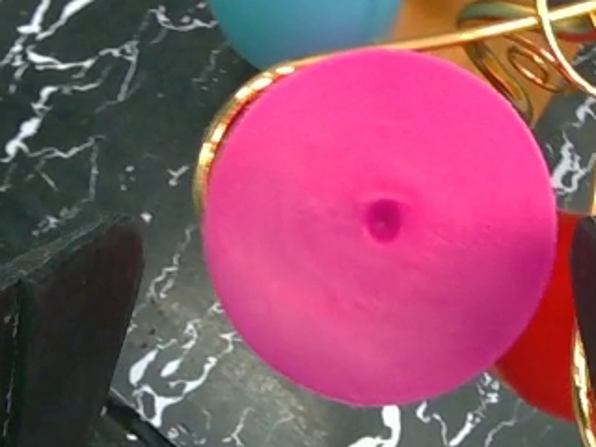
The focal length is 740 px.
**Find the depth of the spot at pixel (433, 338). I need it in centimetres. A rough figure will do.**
Around 16 cm

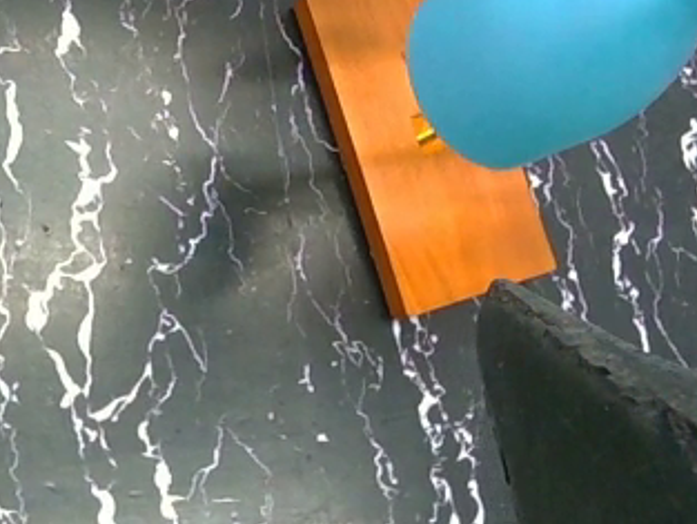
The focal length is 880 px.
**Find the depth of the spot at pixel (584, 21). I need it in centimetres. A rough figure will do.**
Around 30 cm

